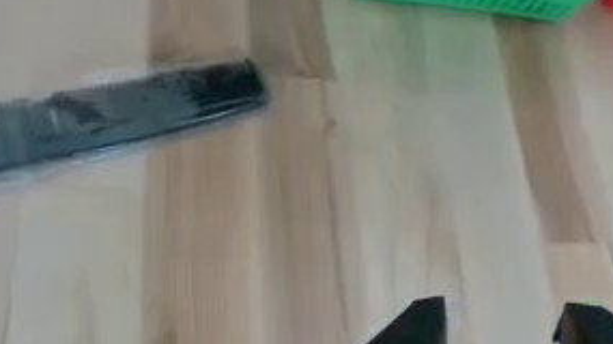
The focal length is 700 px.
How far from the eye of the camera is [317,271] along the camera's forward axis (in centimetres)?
29.1

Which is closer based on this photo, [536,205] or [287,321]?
[287,321]

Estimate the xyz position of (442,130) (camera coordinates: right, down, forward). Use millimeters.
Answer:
(67, -20, 336)

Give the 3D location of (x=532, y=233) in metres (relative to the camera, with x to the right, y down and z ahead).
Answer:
(0.107, 0.029, 0.319)

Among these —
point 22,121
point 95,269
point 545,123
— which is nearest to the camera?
point 95,269

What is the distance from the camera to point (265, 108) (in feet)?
1.06

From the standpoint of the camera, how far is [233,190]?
0.30m

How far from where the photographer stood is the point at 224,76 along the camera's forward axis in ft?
1.06

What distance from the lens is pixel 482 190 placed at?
1.066ft

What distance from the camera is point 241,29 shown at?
0.34 meters

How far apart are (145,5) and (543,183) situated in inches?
8.02

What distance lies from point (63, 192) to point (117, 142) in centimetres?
2.9

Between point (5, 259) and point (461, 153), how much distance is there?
0.20 meters

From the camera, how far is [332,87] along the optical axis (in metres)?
0.34

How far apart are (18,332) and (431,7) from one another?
0.24 m

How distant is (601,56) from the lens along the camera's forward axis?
38.2 cm

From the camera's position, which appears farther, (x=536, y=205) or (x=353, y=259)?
(x=536, y=205)

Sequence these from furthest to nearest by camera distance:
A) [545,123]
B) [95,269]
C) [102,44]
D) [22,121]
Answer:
[545,123] → [102,44] → [22,121] → [95,269]

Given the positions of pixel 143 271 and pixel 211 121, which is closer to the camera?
pixel 143 271

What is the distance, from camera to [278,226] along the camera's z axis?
29.7cm

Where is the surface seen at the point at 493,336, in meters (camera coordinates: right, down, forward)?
(0.081, 0.071, 0.292)

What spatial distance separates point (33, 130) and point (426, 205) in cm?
16.3
